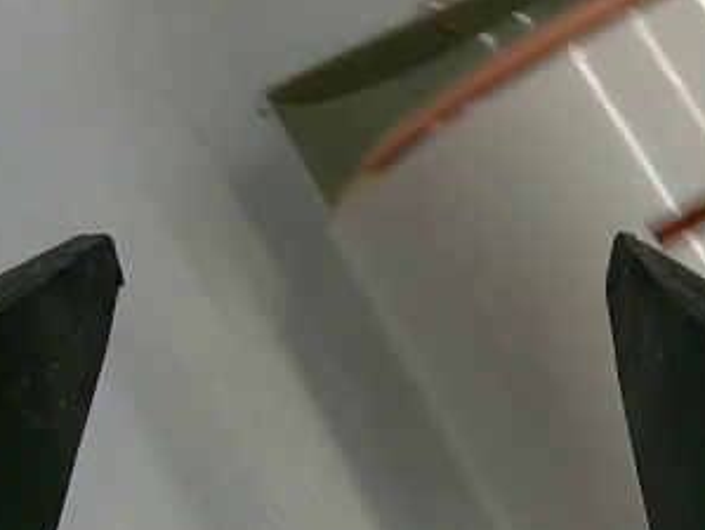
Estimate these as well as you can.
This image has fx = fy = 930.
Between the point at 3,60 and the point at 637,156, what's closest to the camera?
I'd say the point at 637,156.
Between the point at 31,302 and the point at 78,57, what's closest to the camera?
I'd say the point at 31,302.
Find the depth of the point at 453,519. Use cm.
The depth is 45.2 cm.
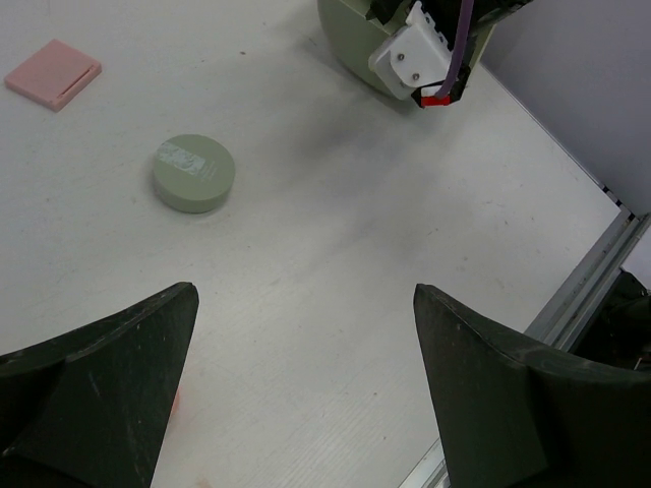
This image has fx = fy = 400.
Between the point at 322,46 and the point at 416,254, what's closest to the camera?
I'd say the point at 416,254.
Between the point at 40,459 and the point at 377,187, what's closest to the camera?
I'd say the point at 40,459.
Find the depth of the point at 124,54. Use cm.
The depth is 44.4 cm.
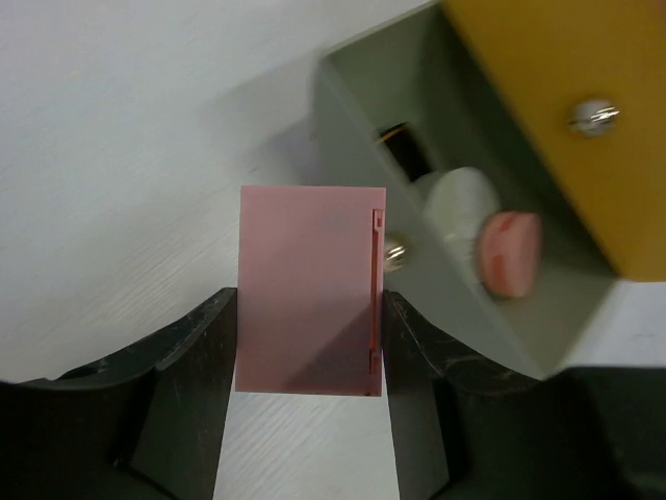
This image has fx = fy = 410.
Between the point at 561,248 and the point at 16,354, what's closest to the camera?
I'd say the point at 16,354.
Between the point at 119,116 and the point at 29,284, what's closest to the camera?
I'd say the point at 29,284.
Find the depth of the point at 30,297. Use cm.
The depth is 21.1 cm.
